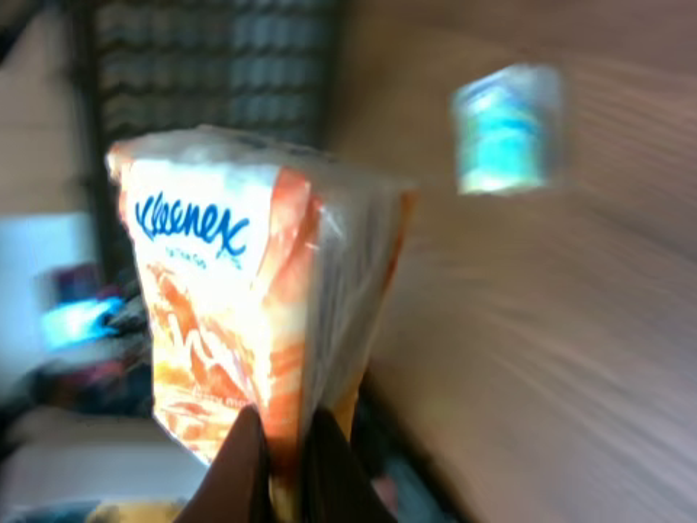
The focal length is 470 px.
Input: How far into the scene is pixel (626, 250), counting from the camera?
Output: Roughly 11.1 in.
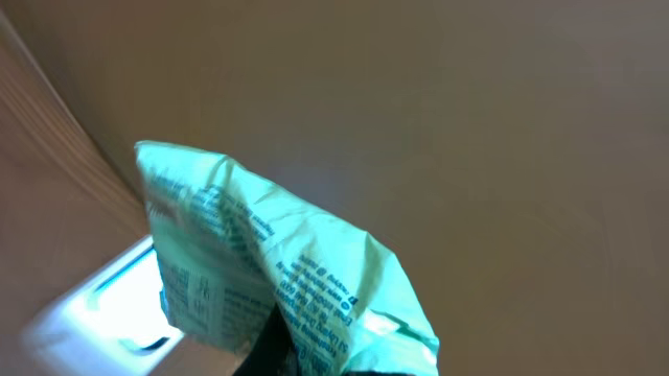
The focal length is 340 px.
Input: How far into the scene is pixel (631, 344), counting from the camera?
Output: Roughly 9.5 in.
